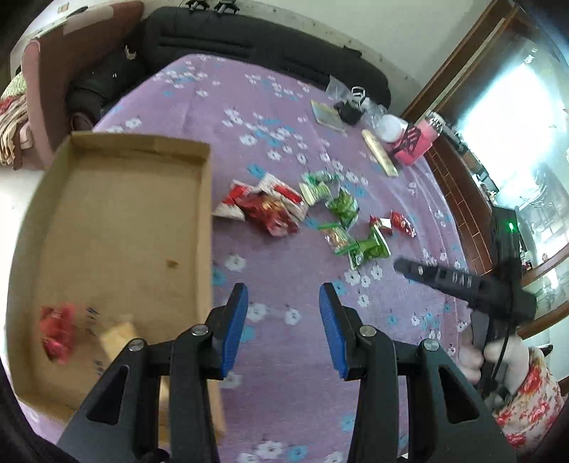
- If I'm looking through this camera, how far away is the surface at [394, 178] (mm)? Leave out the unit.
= 461
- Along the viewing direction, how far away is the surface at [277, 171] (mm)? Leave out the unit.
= 311
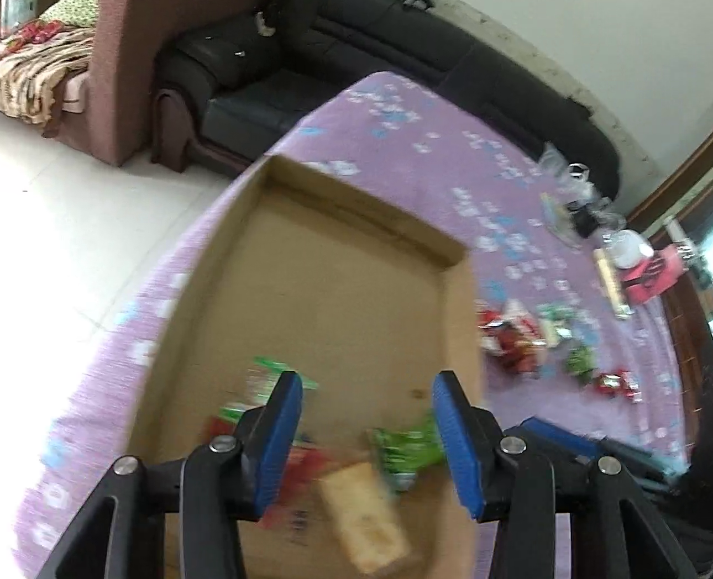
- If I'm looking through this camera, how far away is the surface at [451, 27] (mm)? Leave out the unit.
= 1084
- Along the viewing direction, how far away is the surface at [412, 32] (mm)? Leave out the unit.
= 1074
